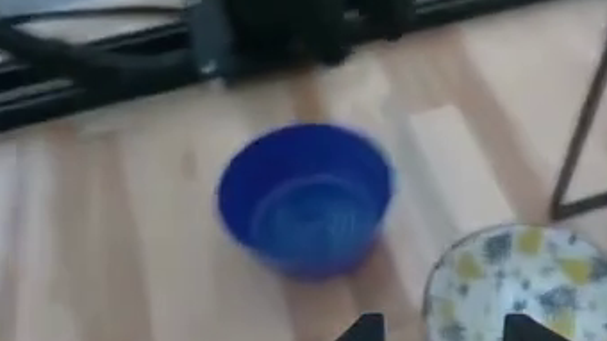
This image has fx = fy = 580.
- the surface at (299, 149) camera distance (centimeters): 44
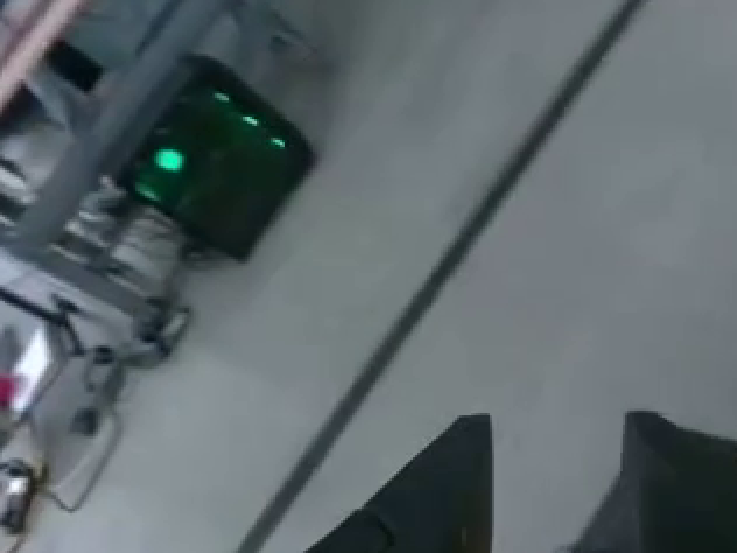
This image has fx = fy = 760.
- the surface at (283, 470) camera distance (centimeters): 206
